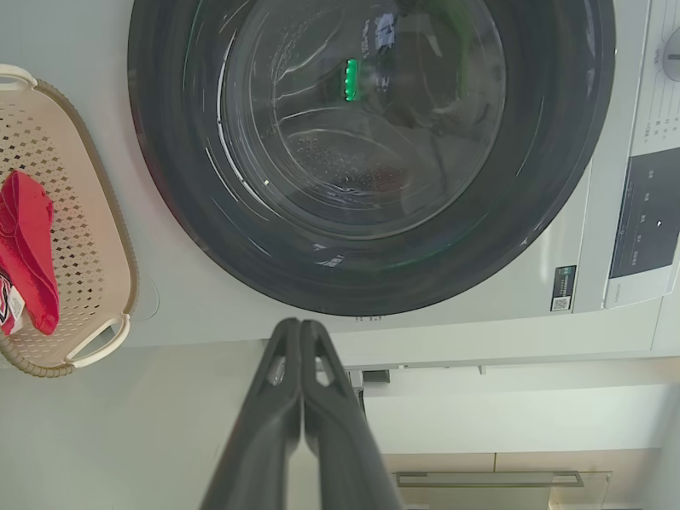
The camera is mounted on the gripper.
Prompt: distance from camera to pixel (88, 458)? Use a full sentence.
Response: The camera is separated from pixel (88, 458) by 635 mm.

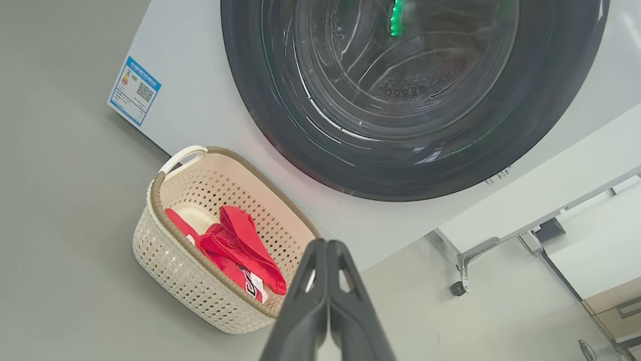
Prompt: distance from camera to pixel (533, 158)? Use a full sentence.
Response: The camera is separated from pixel (533, 158) by 504 mm.

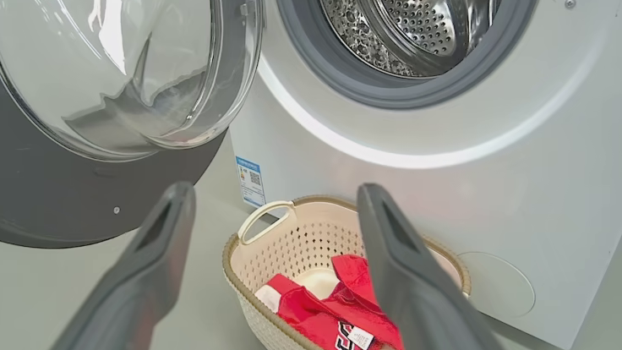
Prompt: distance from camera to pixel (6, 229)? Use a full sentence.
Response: The camera is separated from pixel (6, 229) by 303 mm.

